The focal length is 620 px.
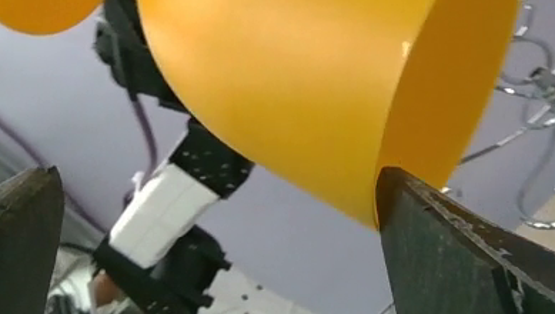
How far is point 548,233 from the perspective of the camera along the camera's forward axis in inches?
32.89

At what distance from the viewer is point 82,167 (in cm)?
90.7

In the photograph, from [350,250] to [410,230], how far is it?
0.854 m

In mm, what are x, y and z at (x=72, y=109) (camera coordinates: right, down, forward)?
(-299, -69, 873)

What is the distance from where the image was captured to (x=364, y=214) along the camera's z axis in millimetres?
155

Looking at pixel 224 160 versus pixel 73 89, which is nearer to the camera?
pixel 224 160

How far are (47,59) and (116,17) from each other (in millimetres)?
606

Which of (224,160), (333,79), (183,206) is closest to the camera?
(333,79)

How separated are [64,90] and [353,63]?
2.623 ft

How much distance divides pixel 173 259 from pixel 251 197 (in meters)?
0.327

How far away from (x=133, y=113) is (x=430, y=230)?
2.634 feet

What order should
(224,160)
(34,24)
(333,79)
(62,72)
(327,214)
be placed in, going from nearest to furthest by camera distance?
1. (333,79)
2. (34,24)
3. (224,160)
4. (62,72)
5. (327,214)

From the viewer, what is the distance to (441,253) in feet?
0.352

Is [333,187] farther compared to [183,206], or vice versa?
[183,206]

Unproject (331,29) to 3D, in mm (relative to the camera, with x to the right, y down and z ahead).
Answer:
(12, -29, 139)

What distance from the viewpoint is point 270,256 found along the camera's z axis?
96.8 cm

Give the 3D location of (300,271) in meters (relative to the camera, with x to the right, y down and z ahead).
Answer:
(0.033, 0.174, 0.978)

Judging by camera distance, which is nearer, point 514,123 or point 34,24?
point 34,24

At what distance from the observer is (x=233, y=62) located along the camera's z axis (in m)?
0.157

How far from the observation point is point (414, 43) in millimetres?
129

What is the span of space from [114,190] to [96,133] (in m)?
0.093

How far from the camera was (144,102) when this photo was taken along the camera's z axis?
870mm

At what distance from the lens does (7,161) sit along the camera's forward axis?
87.7 centimetres
